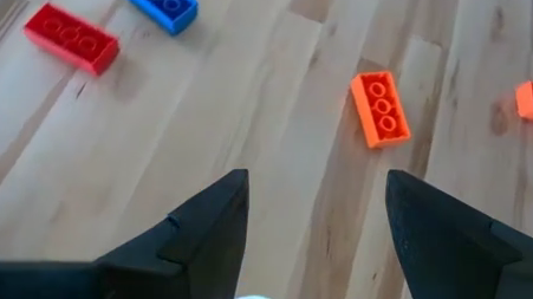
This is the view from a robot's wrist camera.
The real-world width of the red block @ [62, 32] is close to 3.5 cm.
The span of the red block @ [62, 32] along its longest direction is 6.9 cm.
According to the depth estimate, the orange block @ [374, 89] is 34.5 cm from the camera.
